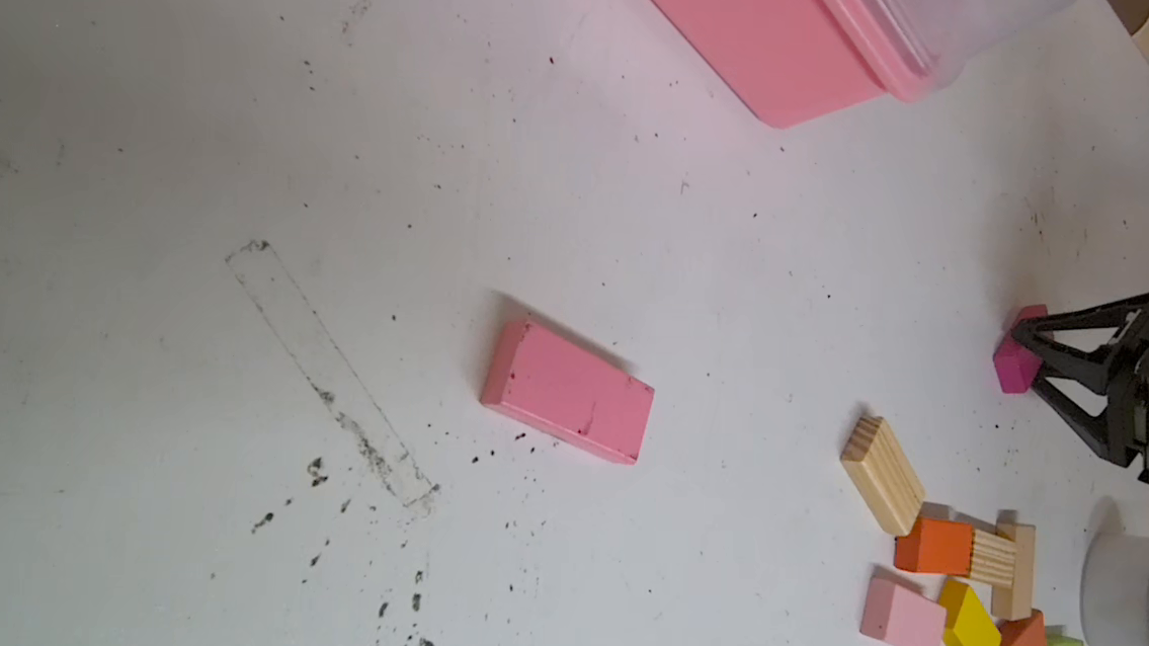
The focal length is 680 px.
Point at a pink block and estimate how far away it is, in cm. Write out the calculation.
Pixel: (553, 385)
Edges: (552, 435), (589, 352)
Size in pixels = sqrt((589 - 552)**2 + (435 - 352)**2) = 91 px
True size ~ 3.0 cm
Distance from the camera = focal length * true size / size in pixels = 680 * 3.0 / 91 = 22.4 cm
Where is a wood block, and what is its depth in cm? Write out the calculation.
Pixel: (877, 465)
Edges: (855, 426), (912, 529)
Size in pixels = sqrt((912 - 855)**2 + (529 - 426)**2) = 118 px
True size ~ 6.5 cm
Distance from the camera = focal length * true size / size in pixels = 680 * 6.5 / 118 = 37.5 cm
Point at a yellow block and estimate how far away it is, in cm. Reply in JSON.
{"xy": [971, 630], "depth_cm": 41.3}
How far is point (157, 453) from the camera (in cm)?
17.2
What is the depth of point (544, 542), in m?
0.243
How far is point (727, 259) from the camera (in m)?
0.297
